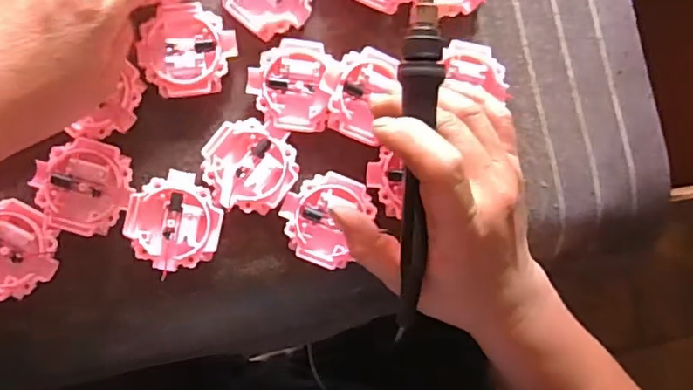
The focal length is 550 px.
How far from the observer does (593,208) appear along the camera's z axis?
0.355m

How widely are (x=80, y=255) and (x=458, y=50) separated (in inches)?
9.96

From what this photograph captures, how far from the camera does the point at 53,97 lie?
0.250 m

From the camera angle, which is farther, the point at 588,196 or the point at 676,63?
the point at 676,63

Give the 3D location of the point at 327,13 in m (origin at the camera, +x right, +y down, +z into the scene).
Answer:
(-0.012, -0.111, 0.344)

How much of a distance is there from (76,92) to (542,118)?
10.55 inches

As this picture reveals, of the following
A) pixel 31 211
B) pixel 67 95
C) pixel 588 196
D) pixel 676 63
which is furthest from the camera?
pixel 676 63

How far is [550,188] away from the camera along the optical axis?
1.151ft

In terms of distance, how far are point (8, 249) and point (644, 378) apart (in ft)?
3.898

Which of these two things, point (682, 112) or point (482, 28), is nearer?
point (482, 28)

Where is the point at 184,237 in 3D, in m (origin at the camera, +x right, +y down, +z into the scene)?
(-0.091, 0.024, 0.309)

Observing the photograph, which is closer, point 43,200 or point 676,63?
point 43,200

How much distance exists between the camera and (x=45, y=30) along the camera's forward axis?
237 mm

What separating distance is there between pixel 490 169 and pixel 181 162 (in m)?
0.176

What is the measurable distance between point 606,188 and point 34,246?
343 mm

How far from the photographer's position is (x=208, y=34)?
0.321 meters

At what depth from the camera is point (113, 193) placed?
0.308m

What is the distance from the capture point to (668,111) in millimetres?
873

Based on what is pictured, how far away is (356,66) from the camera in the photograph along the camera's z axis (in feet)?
1.062

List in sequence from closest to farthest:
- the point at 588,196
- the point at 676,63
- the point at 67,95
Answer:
the point at 67,95 < the point at 588,196 < the point at 676,63

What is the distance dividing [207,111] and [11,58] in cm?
11.8

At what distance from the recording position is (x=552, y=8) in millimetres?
364

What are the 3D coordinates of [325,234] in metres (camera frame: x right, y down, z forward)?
(-0.013, 0.023, 0.323)
